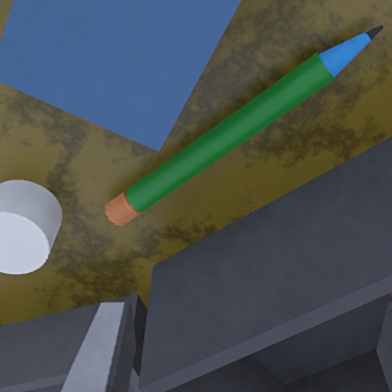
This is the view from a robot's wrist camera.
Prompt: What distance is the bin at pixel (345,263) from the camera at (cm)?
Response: 18.1 cm

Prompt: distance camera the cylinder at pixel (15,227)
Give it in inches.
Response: 8.5 in

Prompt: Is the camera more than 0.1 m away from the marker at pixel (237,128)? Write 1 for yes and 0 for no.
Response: 1

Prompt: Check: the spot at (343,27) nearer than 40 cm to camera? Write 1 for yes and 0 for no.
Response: 1

